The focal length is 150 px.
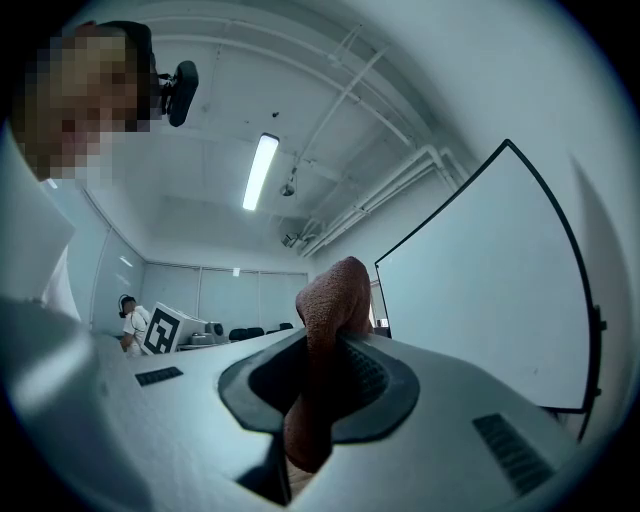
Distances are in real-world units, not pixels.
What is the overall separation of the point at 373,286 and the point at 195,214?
399.3 centimetres

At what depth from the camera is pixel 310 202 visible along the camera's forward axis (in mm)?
3285

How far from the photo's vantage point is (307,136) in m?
1.888

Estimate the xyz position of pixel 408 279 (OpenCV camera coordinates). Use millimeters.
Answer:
(572, 155, 908)

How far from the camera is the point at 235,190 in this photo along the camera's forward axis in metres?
2.594

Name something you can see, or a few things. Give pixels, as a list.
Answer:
- ceiling (249, 100)

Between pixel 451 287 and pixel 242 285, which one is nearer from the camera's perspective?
pixel 451 287

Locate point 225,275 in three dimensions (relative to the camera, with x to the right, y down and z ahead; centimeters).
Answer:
(-197.0, 40.2, 279.7)

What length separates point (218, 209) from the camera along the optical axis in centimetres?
307.7

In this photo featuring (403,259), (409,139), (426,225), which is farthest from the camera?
(409,139)

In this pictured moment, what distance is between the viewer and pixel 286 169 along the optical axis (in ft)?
7.827

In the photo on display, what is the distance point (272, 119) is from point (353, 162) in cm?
146.8

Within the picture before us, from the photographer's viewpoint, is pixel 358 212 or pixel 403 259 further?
pixel 358 212

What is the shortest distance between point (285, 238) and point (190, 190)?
233.1cm

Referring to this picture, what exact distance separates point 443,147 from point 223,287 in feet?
13.595

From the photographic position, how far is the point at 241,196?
9.096 feet

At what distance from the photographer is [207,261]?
2673mm

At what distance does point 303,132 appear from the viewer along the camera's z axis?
1821 mm
